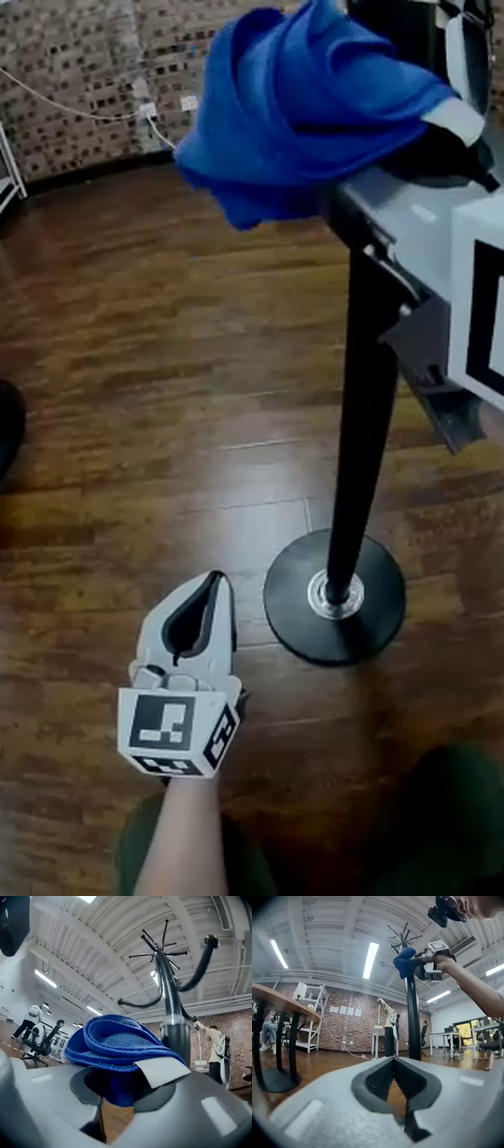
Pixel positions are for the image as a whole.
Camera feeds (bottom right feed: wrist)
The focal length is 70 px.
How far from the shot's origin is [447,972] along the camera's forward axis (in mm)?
159

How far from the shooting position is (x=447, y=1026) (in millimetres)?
2815

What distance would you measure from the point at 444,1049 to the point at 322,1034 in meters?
4.392

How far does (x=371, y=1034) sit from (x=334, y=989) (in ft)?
7.141

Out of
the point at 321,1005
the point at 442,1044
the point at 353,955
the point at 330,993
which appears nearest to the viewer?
the point at 353,955

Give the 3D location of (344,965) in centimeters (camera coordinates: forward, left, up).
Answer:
(189.1, 107.4, 171.7)

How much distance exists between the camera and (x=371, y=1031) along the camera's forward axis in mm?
2623

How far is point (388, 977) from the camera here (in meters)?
2.530

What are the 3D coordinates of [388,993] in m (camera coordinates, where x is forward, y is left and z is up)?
(2.966, -0.425, 1.192)

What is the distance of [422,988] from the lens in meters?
2.583

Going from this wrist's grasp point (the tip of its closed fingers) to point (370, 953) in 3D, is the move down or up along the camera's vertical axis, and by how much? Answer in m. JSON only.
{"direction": "up", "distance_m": 1.542}

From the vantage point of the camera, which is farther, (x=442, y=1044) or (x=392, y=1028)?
(x=442, y=1044)

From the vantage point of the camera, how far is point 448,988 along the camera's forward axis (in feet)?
7.594

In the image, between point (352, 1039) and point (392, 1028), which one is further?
point (352, 1039)

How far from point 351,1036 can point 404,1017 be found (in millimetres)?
2312

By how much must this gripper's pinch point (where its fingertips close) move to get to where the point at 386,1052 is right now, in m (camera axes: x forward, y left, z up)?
(1.674, -0.166, -0.725)

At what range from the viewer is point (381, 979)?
2.700 meters

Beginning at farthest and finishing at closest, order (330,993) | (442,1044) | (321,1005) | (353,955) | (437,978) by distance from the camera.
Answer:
1. (442,1044)
2. (330,993)
3. (321,1005)
4. (353,955)
5. (437,978)

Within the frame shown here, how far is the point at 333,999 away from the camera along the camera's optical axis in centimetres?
242.4

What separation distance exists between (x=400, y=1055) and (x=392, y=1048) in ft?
2.450

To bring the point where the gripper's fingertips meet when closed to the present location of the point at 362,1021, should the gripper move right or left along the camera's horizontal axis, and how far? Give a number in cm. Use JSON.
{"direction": "left", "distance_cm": 56.6}

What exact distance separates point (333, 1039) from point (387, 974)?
287.2cm

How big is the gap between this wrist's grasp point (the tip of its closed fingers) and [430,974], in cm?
29.4

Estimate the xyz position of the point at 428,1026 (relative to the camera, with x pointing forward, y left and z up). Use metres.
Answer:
(3.560, -2.799, -0.249)

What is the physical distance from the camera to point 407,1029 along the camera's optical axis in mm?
3102

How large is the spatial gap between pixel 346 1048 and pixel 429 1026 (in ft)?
13.490
